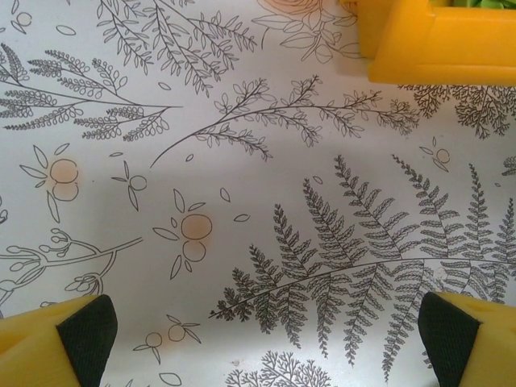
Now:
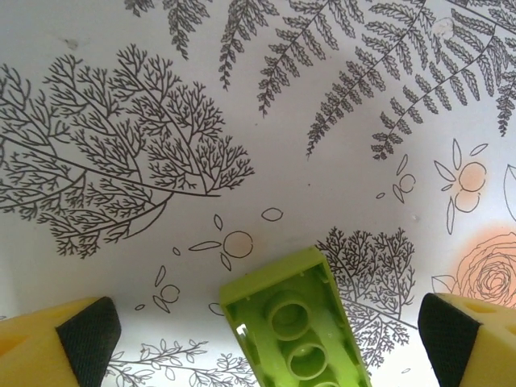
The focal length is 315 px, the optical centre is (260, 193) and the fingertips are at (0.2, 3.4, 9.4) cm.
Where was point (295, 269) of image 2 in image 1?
out of view
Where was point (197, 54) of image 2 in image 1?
[305, 343]
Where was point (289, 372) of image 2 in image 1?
out of view
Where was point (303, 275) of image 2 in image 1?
out of view
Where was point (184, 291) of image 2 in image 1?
out of view
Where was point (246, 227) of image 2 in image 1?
out of view
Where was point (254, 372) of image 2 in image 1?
out of view
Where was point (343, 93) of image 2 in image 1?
[395, 334]
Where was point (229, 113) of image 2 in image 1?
[332, 371]
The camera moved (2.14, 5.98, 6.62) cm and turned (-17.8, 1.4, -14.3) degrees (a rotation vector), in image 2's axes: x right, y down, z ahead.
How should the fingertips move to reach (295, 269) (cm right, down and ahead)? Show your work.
Match in image 1: out of view, so can't triangulate
Estimated depth ≈ 9.0 cm
Right of the camera = (x - centre x) * depth / focal length = (295 - 260) * 9.0 / 315 = 1.0 cm
Down from the camera = (y - centre y) * depth / focal length = (269 - 193) * 9.0 / 315 = 2.2 cm
From the fingertips = (right, down, depth) - fingertips = (1.0, 2.2, 9.0) - (0.2, 3.4, 9.4) = (0.8, -1.2, -0.4) cm
Between the fingers? maybe
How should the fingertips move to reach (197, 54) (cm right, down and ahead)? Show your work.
Match in image 1: (305, 343)
Lens distortion: small
Without the rotation = (305, 343) rotated by (17.8, -1.4, 14.3) degrees = (270, 241)
Parallax in y = 241 - 54 = 187 px
Pixels from centre = 241 - 193 = 48 px
Depth = (focal length * move down - pixels from centre * move ahead) / parallax = (315 * 5.98 - 48 * 6.62) / 187 = (1883.7 - 317.76) / 187 = 1565.94 / 187 = 8.4 cm
Right of the camera = (x - centre x) * depth / focal length = (197 - 260) * 8.4 / 315 = -1.7 cm
Down from the camera = (y - centre y) * depth / focal length = (54 - 193) * 8.4 / 315 = -3.7 cm
From the fingertips = (right, down, depth) - fingertips = (-1.7, -3.7, 8.4) - (0.2, 3.4, 9.4) = (-1.9, -7.1, -1.0) cm
Between the fingers? no
